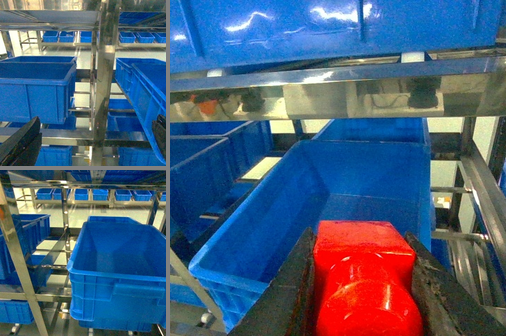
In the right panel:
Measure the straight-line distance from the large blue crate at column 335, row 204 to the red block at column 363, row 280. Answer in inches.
27.1

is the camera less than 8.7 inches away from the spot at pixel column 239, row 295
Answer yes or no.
No.

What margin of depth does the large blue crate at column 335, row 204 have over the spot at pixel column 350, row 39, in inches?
18.5

